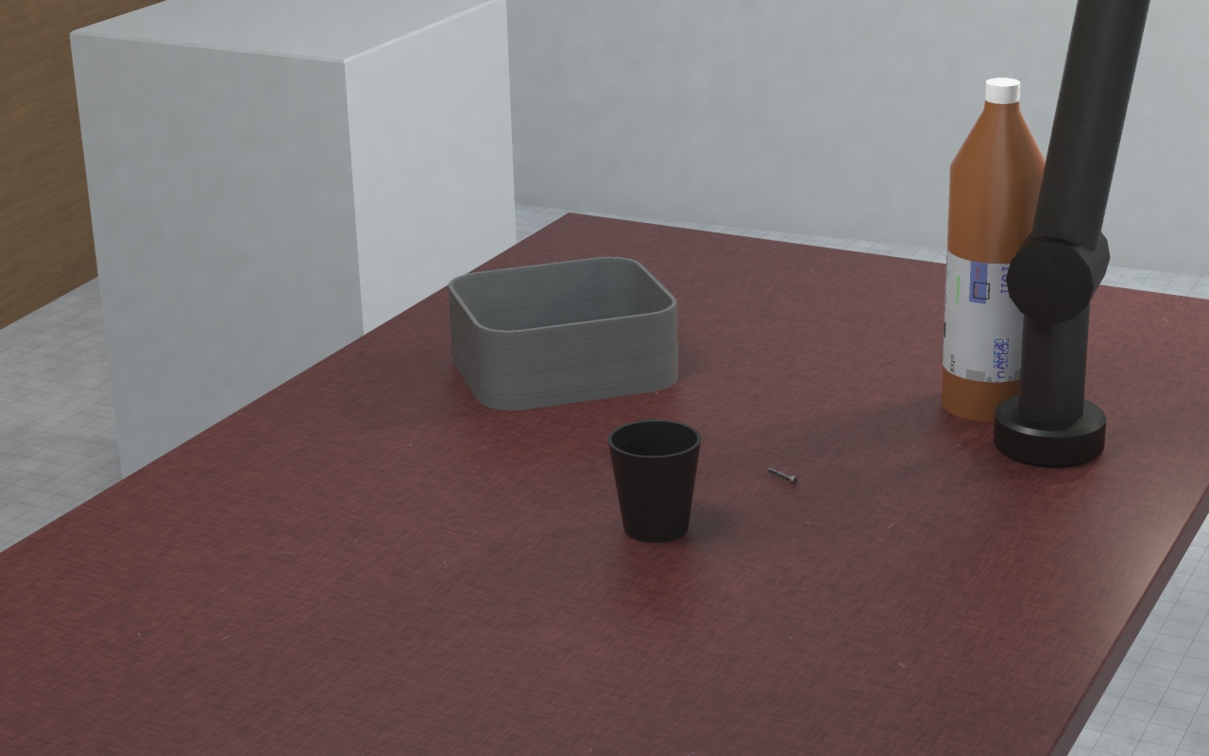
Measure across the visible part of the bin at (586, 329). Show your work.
Physical size ~ 22.8 cm
Edges: (452, 346), (677, 319)
Apparent size = sqrt((677 - 452)**2 + (346 - 319)**2) = 227 px
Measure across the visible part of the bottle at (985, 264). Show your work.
Physical size ~ 31.7 cm
Edges: (968, 419), (1007, 79)
Apparent size = sqrt((1007 - 968)**2 + (419 - 79)**2) = 342 px
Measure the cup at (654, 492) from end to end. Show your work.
Physical size ~ 10.5 cm
Edges: (654, 420), (654, 541)
Apparent size = 541 - 420 = 121 px
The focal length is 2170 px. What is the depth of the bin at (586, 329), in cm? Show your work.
Distance from the camera = focal length * physical size / apparent size = 2170 * 22.8 / 227 = 218.0 cm
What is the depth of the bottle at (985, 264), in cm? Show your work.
Distance from the camera = focal length * physical size / apparent size = 2170 * 31.7 / 342 = 201.1 cm
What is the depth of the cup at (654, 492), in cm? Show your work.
Distance from the camera = focal length * physical size / apparent size = 2170 * 10.5 / 121 = 188.3 cm
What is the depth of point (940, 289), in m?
2.35
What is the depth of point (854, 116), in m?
4.91
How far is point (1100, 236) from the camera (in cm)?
189.9
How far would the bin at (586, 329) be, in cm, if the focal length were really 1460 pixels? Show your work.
Distance from the camera = focal length * physical size / apparent size = 1460 * 22.8 / 227 = 146.6 cm
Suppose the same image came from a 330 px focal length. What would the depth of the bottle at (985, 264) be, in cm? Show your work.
Distance from the camera = focal length * physical size / apparent size = 330 * 31.7 / 342 = 30.6 cm
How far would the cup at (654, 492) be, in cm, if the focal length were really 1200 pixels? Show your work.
Distance from the camera = focal length * physical size / apparent size = 1200 * 10.5 / 121 = 104.1 cm
